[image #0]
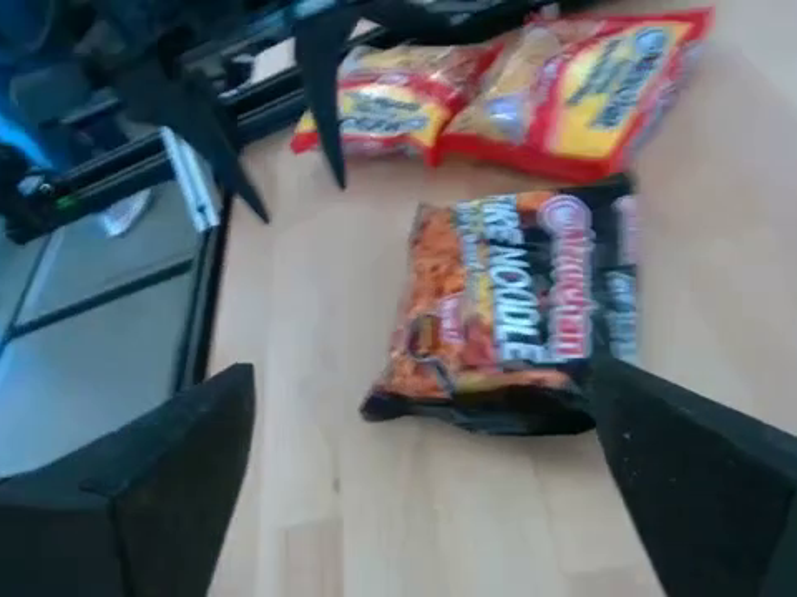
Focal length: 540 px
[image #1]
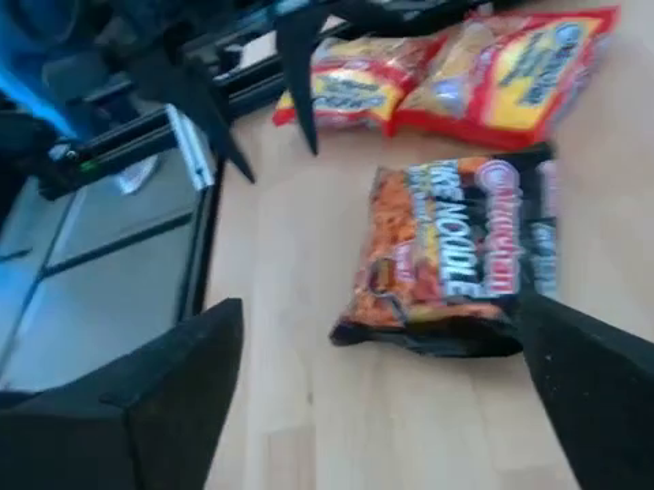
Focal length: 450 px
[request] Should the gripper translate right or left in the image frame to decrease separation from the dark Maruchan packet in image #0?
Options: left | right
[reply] right
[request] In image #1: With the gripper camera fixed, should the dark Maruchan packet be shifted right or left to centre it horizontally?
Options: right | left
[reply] left
